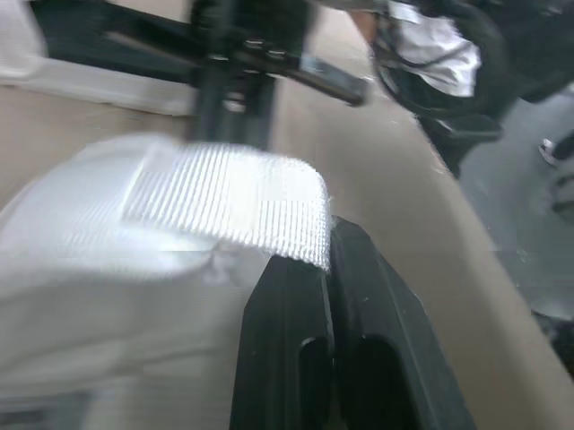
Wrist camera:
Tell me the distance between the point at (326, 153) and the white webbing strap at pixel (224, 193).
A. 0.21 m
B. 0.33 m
A. 0.21 m
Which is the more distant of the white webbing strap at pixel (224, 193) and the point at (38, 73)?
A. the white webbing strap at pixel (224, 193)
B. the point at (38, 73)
B. the point at (38, 73)
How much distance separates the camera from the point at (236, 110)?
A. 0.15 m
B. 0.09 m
A. 0.15 m
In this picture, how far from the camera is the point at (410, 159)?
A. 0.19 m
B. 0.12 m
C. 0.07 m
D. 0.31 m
D. 0.31 m
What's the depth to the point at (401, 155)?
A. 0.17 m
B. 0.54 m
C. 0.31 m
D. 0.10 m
C. 0.31 m
